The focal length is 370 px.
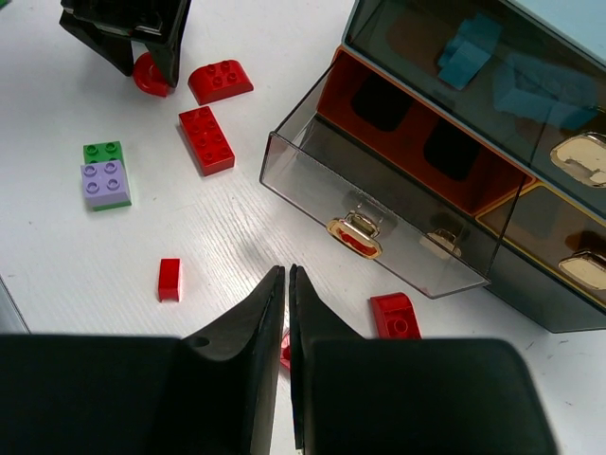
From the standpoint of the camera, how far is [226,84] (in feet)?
1.261

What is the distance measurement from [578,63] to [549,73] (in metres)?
0.013

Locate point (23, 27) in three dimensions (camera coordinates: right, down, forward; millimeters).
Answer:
(-286, -210, 375)

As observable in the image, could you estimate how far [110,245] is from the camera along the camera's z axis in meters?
0.322

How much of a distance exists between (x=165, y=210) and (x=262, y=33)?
252mm

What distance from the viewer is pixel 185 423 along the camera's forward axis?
34 millimetres

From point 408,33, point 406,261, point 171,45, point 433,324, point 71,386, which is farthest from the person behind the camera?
point 433,324

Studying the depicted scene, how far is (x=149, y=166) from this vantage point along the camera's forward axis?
0.355 m

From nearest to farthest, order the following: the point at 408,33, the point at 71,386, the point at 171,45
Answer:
the point at 71,386, the point at 408,33, the point at 171,45

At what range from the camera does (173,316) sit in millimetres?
314

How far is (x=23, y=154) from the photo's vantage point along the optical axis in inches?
13.10

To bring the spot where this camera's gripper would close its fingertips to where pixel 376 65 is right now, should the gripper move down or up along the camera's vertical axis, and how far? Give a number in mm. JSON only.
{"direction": "up", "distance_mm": 128}

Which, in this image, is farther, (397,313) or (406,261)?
(397,313)

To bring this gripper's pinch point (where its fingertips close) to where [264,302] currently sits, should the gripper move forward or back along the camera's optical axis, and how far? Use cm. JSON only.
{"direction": "back", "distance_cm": 4.8}

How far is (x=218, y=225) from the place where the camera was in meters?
0.350

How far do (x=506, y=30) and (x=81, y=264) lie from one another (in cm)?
34.4

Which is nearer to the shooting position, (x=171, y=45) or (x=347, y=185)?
(x=347, y=185)

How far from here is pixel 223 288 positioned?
0.331 m

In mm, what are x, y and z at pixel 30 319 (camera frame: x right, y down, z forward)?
(-216, 69, 290)

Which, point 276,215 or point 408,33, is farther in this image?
point 276,215

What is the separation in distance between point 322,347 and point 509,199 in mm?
285

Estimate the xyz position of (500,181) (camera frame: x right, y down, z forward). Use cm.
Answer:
(15.5, -4.1, 29.0)

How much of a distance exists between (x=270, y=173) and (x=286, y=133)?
0.100ft

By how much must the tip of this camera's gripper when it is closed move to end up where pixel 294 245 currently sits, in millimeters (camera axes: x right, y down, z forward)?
(-2, -4, 210)

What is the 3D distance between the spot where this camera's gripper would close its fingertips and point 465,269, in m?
0.128

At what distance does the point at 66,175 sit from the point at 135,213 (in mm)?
72

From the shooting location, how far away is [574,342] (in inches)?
15.42
